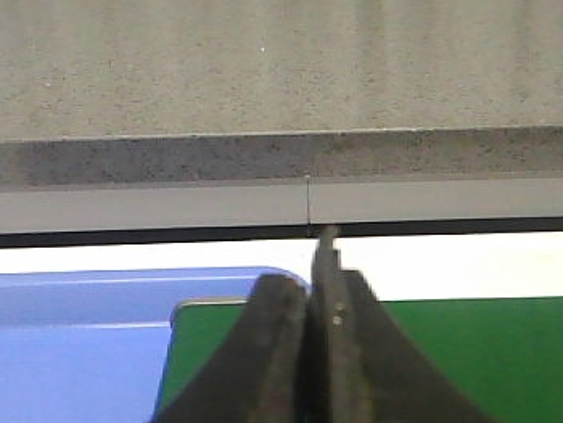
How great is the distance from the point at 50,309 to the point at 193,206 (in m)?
0.14

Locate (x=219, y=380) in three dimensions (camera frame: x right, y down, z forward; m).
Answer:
(-0.007, 0.018, 0.088)

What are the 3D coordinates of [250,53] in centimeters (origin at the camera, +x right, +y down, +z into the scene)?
(-3.0, -15.1, 74.7)

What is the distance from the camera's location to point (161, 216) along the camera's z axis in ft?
2.09

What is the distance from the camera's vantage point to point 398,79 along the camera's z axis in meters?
0.67

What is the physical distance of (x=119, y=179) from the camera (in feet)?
2.02

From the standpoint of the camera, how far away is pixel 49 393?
0.50 meters

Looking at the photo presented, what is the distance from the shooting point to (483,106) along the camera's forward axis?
61.1cm

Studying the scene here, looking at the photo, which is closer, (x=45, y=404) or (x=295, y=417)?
(x=295, y=417)

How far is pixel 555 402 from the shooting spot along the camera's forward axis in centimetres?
37.9

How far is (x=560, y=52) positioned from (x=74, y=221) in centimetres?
45.1

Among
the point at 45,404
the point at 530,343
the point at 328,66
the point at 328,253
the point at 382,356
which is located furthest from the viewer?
the point at 328,66

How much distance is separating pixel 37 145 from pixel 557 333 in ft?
1.28

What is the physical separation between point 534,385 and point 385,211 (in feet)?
0.83

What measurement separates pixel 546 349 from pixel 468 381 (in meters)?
0.05

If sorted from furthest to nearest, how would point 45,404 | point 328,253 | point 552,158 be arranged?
point 552,158, point 45,404, point 328,253

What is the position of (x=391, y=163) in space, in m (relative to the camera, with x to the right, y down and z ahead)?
(0.084, -0.037, 0.601)

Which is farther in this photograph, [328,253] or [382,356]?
[328,253]

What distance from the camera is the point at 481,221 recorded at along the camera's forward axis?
24.67 inches

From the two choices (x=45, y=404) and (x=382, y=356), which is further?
(x=45, y=404)

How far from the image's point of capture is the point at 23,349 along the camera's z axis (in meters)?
0.53

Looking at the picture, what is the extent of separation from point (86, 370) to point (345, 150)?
23.9 centimetres

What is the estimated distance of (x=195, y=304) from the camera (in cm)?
45.3
